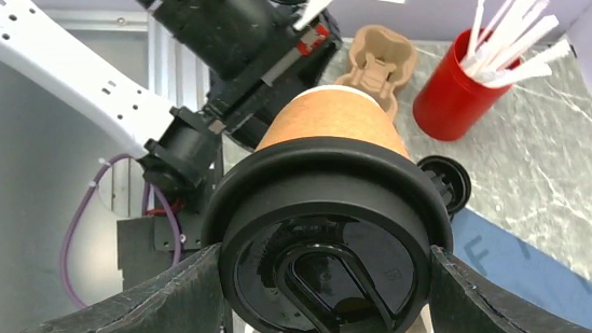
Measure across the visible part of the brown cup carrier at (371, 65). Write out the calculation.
True span ≈ 9.9 cm
Endpoints: (349, 56), (407, 81)
Span in pixels = √((407 - 349)² + (81 - 56)²) = 63 px
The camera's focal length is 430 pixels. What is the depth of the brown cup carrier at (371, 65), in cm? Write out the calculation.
Distance = focal length · true span / span in pixels = 430 · 9.9 / 63 = 67.6 cm
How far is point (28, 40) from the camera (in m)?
0.377
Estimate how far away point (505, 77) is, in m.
0.568
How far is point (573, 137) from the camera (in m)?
0.785
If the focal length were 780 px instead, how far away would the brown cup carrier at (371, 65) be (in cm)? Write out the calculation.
Distance = focal length · true span / span in pixels = 780 · 9.9 / 63 = 122.6 cm
